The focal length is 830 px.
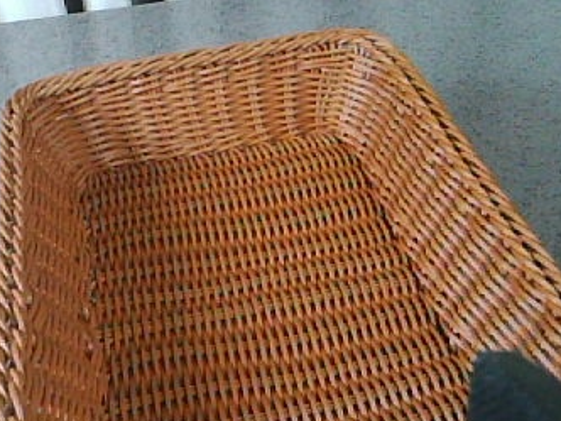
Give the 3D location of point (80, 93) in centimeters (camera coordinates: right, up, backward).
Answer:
(-12.2, 7.1, -49.8)

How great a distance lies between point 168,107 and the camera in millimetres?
515

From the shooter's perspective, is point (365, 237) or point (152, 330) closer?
point (152, 330)

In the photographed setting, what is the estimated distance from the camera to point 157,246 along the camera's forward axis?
46.2cm

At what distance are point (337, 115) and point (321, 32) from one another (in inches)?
2.10

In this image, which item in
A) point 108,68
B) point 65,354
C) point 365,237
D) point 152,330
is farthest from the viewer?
point 108,68

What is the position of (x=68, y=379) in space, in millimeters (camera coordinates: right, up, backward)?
(-93, -74, -362)

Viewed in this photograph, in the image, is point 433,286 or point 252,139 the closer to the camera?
point 433,286

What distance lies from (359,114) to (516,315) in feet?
0.63

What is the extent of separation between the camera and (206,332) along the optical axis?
0.41 m

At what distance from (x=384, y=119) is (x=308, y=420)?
202 mm

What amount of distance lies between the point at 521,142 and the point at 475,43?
131 mm

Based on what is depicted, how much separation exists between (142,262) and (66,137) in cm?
10.3

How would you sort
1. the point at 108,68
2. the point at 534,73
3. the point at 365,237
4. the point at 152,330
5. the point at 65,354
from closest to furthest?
the point at 65,354, the point at 152,330, the point at 365,237, the point at 108,68, the point at 534,73

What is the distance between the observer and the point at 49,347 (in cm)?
36.1

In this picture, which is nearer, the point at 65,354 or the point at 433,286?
the point at 65,354

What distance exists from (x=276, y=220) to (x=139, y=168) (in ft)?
0.33

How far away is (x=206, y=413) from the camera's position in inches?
14.80

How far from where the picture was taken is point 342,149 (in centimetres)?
52.1

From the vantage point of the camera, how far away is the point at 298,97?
0.53 m

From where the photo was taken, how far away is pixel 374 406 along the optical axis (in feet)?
1.23

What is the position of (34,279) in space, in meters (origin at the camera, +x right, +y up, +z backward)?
(-0.114, -0.032, -0.381)

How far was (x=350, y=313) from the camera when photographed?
419 mm
